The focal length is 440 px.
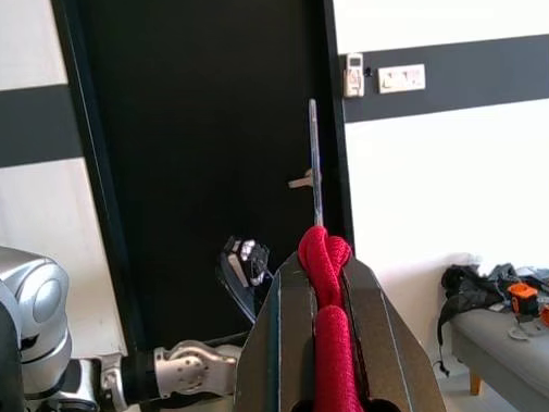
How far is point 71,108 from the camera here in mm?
1251

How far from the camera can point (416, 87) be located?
1.42 m

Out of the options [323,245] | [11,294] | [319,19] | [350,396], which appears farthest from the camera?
[319,19]

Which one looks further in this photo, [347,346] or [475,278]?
[475,278]

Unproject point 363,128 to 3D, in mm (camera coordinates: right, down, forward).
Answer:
(289, -252, 1430)

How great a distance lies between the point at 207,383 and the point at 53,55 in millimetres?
1080

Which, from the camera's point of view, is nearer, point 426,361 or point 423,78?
point 426,361

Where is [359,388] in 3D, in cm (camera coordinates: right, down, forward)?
(1.3, 2.8, 6.8)

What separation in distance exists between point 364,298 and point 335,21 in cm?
137.4

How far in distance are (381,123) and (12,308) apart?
4.211 ft

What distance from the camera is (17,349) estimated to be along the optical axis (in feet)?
1.04

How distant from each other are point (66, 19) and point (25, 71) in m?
0.18

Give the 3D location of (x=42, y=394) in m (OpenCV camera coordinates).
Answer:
(-0.213, 0.173, 0.412)

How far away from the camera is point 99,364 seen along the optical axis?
17.77 inches

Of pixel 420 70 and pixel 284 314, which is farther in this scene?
pixel 420 70

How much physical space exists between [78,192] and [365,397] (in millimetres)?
1387

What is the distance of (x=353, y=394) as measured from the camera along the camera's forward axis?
6.3 cm

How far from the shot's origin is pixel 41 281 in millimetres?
351

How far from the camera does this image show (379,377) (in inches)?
2.60

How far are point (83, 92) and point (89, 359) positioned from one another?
978 mm

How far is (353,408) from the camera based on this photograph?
0.06 meters

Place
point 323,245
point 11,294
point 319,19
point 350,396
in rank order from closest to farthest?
point 350,396
point 323,245
point 11,294
point 319,19

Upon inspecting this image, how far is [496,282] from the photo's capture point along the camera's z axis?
5.078ft
